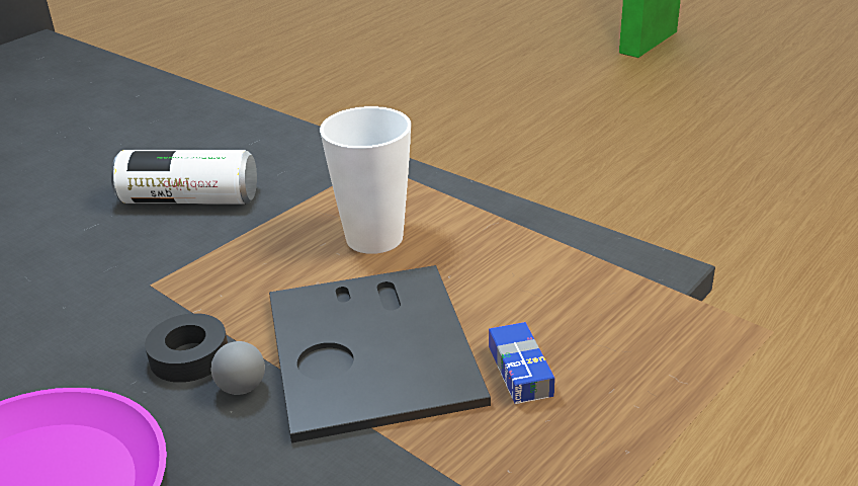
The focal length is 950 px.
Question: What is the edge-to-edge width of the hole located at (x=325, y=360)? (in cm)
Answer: 4 centimeters

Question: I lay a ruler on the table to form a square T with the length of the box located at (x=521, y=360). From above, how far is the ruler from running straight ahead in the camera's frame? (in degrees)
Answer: 77°

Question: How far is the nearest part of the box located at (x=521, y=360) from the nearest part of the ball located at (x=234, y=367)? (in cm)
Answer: 17 centimeters

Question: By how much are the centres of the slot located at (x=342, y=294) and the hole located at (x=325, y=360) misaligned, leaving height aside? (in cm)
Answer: 9 centimeters

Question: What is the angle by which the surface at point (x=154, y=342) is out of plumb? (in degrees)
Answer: 90°

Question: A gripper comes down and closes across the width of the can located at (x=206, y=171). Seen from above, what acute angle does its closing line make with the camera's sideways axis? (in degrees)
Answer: 84°

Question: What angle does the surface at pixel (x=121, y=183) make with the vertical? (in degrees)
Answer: 14°

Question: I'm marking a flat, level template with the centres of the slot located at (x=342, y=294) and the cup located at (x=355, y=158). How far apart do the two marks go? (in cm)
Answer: 10 centimeters

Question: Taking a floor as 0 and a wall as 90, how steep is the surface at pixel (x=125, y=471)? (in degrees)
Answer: 0°

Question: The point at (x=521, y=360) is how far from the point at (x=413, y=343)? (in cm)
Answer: 9 centimeters

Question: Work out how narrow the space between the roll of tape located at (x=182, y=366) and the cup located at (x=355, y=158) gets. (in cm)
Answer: 15 centimeters

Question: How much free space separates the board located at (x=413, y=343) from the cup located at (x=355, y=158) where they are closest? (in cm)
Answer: 4 centimeters

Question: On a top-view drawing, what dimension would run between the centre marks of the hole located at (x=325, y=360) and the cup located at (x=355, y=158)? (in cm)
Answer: 19 centimeters

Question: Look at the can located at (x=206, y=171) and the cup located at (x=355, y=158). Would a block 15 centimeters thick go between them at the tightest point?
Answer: No

